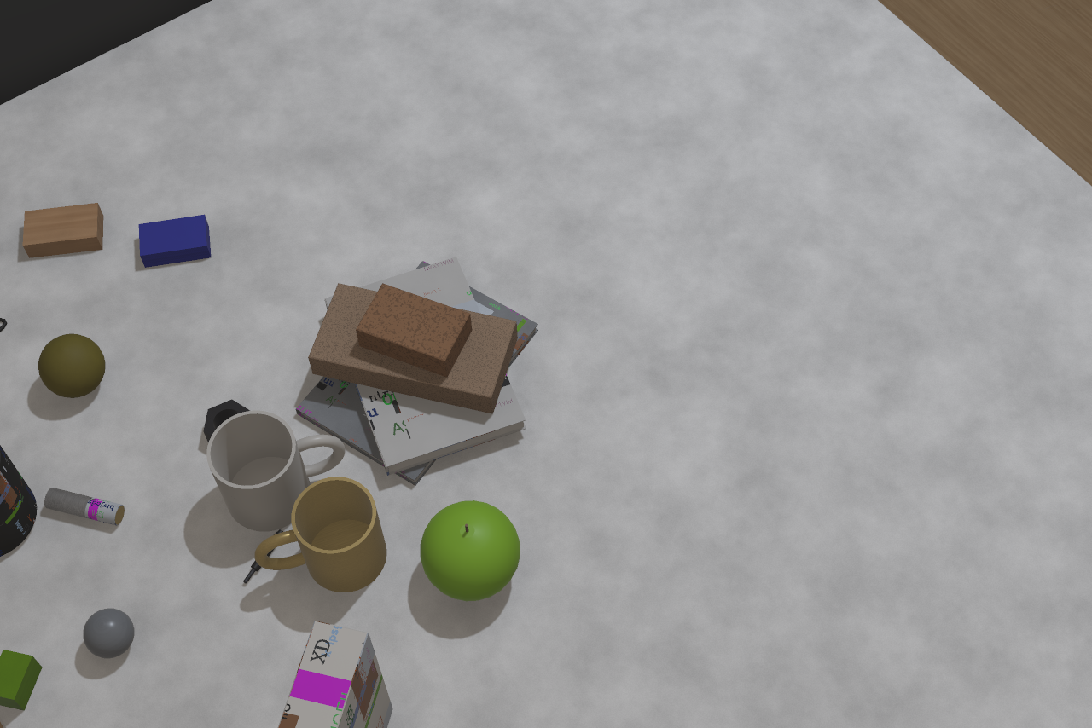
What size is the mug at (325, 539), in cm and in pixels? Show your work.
True span ~ 8.6 cm
Edges: (313, 577), (347, 478)
Span in pixels = sqrt((347 - 313)**2 + (577 - 478)**2) = 105 px
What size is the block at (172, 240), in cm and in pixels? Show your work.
True span ~ 6.5 cm
Edges: (140, 246), (209, 235)
Span in pixels = sqrt((209 - 140)**2 + (246 - 235)**2) = 70 px
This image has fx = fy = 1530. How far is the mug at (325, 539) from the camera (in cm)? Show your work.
Distance from the camera = focal length * true span / span in pixels = 1530 * 8.6 / 105 = 125.3 cm
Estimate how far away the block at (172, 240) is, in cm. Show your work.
Distance from the camera = focal length * true span / span in pixels = 1530 * 6.5 / 70 = 142.1 cm
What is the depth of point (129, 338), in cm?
139.7
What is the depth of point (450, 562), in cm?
120.2
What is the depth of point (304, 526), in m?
1.249
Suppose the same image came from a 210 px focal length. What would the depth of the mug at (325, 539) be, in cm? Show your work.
Distance from the camera = focal length * true span / span in pixels = 210 * 8.6 / 105 = 17.2 cm
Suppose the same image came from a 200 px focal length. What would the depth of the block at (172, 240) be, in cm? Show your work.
Distance from the camera = focal length * true span / span in pixels = 200 * 6.5 / 70 = 18.6 cm
